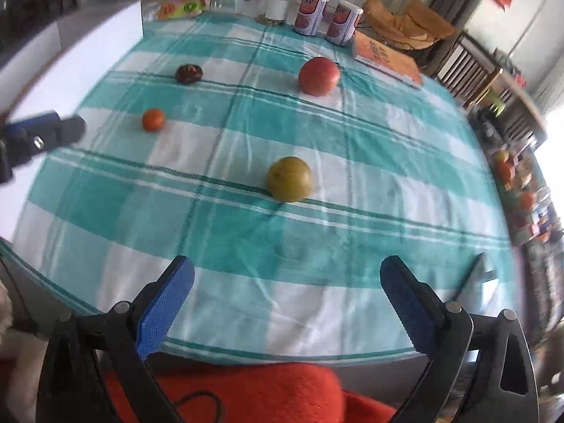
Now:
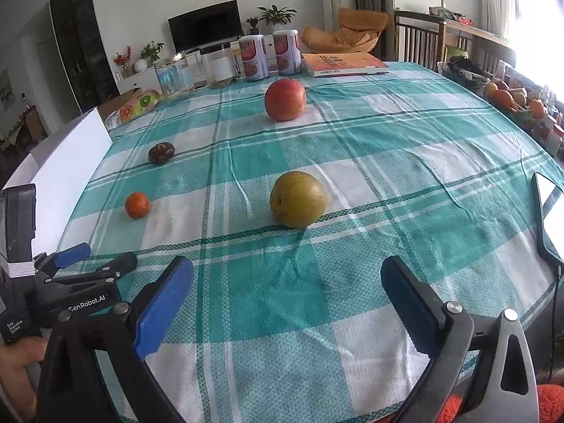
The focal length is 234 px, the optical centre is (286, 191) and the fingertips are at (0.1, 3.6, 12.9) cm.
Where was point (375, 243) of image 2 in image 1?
[328, 238]
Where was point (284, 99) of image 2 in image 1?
[319, 78]
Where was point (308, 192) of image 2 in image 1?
[301, 180]
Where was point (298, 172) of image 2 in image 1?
[301, 161]
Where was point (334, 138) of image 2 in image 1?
[342, 132]
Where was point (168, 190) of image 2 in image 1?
[185, 115]
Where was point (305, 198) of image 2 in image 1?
[297, 184]
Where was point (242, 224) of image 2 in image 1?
[239, 177]
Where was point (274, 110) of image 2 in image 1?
[305, 82]
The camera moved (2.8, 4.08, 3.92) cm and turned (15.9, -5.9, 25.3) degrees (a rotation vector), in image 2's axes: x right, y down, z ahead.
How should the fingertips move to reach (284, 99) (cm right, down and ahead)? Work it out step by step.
Match in image 1: (319, 78)
Lens distortion: too large to triangulate
Depth ≈ 32.0 cm
Right of the camera ≈ -0.2 cm
Down from the camera ≈ -13.3 cm
From the fingertips = (right, down, depth) − fingertips = (-0.2, -13.3, 32.0) − (0.1, 3.6, 12.9) = (-0.3, -16.9, 19.1) cm
Between the fingers? no
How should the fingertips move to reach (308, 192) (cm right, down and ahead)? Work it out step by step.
Match in image 1: (301, 180)
Lens distortion: small
With the camera's turn undone = (301, 180) rotated by (-15.9, 5.9, -25.3) degrees = (334, 233)
Parallax in y = 233 − 192 = 41 px
Pixels from centre = 233 − 191 = 42 px
Depth = (focal length × move down − pixels from centre × move ahead) ÷ parallax = (234 × 4.08 − 42 × 3.92) ÷ 41 = (954.72 − 164.64) ÷ 41 = 790.08 ÷ 41 = 19.3 cm
Right of the camera = (x − centre x) × depth ÷ focal length = (308 − 286) × 19.3 ÷ 234 = 1.8 cm
Down from the camera = (y − centre y) × depth ÷ focal length = (192 − 191) × 19.3 ÷ 234 = 0.1 cm
From the fingertips = (right, down, depth) − fingertips = (1.8, 0.1, 19.3) − (0.1, 3.6, 12.9) = (1.7, -3.5, 6.4) cm
Between the fingers? no
